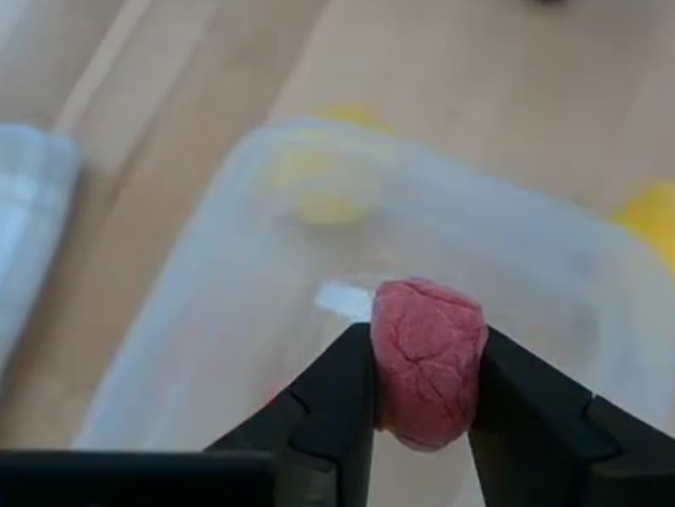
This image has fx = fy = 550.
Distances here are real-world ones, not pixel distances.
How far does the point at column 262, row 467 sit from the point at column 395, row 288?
6.1 cm
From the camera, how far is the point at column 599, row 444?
6.0 cm
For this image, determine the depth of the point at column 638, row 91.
22.1 cm
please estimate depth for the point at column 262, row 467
3.5 cm
